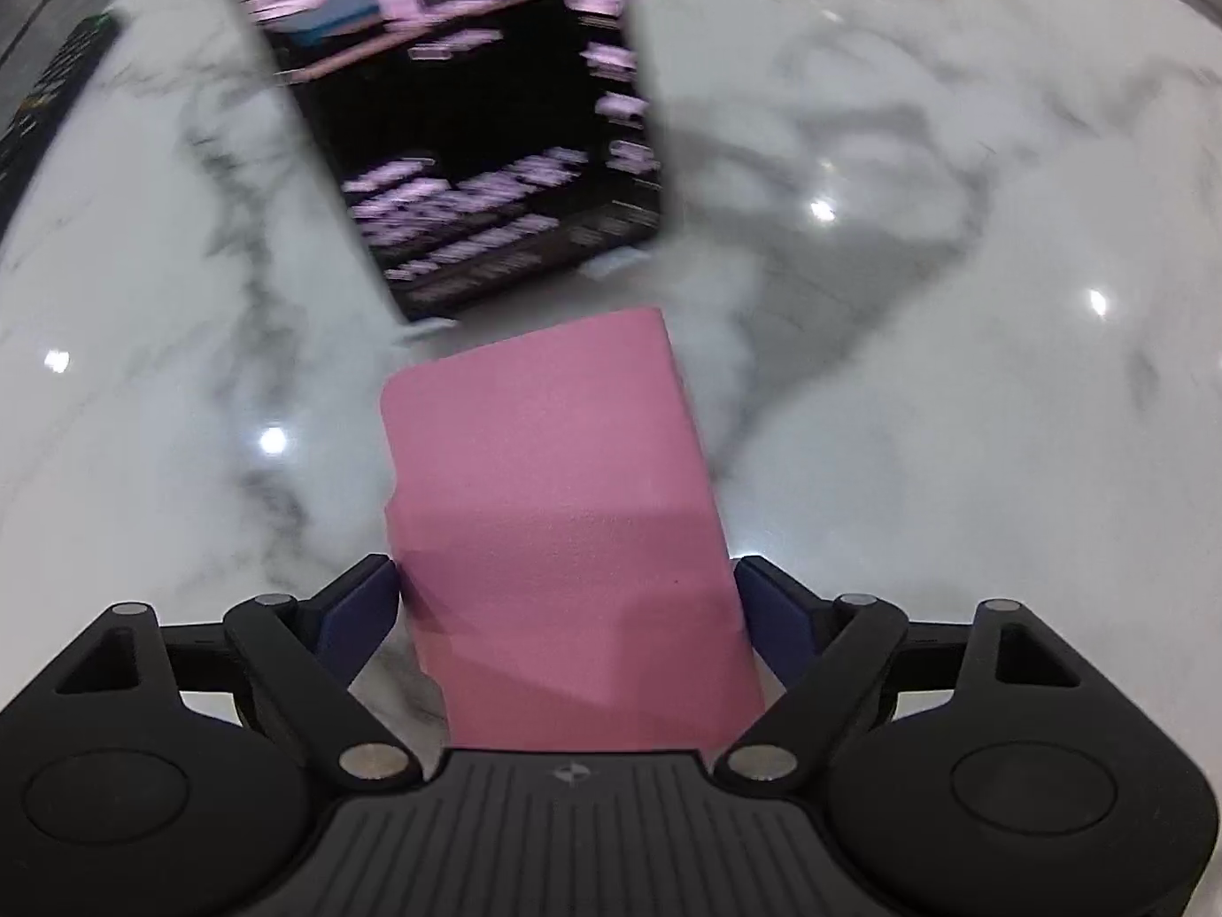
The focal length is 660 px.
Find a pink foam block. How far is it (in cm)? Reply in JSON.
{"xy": [558, 512], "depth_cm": 13.6}
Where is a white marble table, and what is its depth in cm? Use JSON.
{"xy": [964, 441], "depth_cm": 16.7}
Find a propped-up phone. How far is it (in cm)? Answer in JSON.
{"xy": [460, 87], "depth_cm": 13.0}
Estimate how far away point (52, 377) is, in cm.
20.9
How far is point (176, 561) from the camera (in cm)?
18.4
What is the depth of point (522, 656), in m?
0.128
